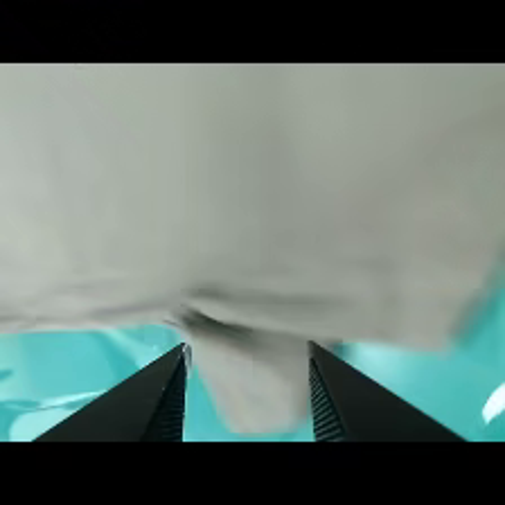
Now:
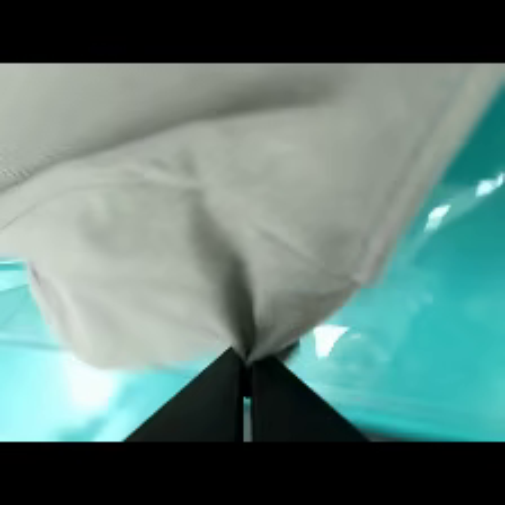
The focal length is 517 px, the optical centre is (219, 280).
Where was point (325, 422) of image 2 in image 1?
on the gripper
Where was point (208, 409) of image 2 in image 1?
on the gripper
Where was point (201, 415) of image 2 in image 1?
on the gripper
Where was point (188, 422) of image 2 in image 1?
on the gripper
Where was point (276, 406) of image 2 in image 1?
on the gripper
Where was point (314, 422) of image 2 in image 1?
on the gripper
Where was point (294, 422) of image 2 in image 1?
on the gripper
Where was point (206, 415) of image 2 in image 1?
on the gripper
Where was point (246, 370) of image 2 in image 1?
on the gripper
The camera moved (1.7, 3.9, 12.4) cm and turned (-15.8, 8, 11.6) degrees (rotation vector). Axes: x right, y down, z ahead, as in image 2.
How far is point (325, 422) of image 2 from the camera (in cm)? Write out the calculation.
In image 1: it moves with the camera, so can't triangulate
Estimated depth ≈ 11.2 cm
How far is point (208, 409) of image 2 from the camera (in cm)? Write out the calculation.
In image 1: it moves with the camera, so can't triangulate
Estimated depth ≈ 11.8 cm
